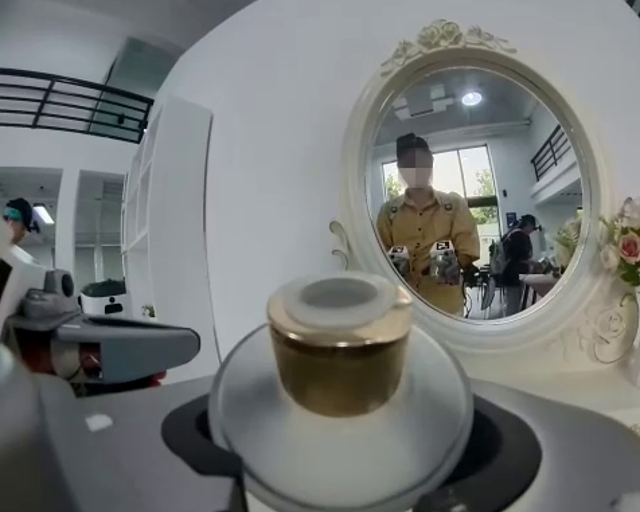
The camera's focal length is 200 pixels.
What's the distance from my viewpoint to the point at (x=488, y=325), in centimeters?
About 27.7 centimeters.

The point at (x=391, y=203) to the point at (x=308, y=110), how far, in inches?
About 15.0 inches.

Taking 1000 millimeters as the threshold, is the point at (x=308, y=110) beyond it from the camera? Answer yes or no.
No.

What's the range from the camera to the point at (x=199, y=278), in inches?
About 32.9 inches.

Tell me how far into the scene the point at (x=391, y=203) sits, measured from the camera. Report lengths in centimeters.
About 39.4 centimeters.

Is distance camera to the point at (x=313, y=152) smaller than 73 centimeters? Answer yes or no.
Yes.

